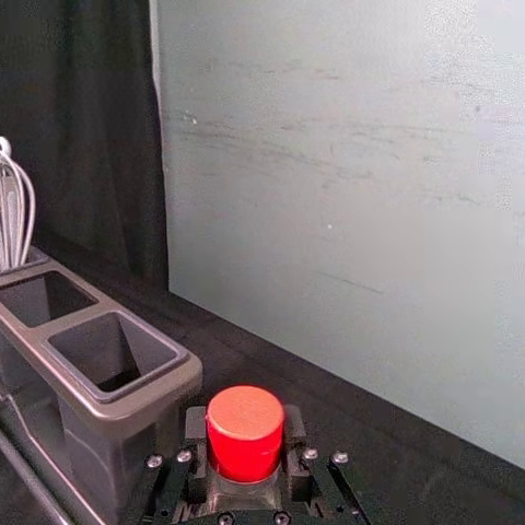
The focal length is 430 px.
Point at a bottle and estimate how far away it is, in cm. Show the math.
Pixel: (246, 430)
Edge pixels: (209, 450), (279, 452)
Span in pixels = √((279 - 209)² + (452 - 450)²) = 70 px
Real span ≈ 2.3 cm
Distance = focal length × real span / span in pixels = 430 × 2.3 / 70 = 14.1 cm
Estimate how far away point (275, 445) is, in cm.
14.1
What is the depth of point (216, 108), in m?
0.820
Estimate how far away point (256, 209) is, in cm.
83.1
